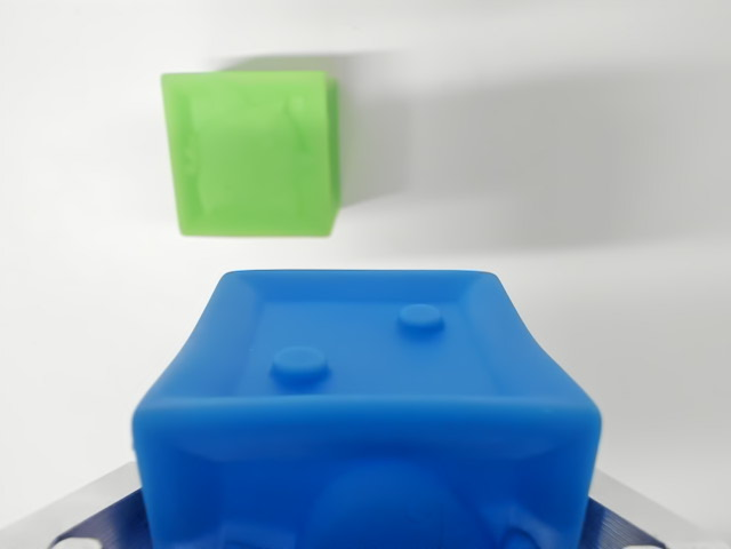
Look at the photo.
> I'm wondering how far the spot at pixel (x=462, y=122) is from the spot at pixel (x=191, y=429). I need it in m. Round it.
Close to 0.20 meters.
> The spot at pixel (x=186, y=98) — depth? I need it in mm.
192 millimeters.
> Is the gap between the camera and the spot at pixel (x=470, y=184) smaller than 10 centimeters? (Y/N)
N
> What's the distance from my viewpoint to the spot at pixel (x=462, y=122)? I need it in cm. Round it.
The depth is 24 centimeters.
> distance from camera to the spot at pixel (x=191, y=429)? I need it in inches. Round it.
Estimated at 3 inches.
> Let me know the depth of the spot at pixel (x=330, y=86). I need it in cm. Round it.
Its depth is about 21 centimeters.
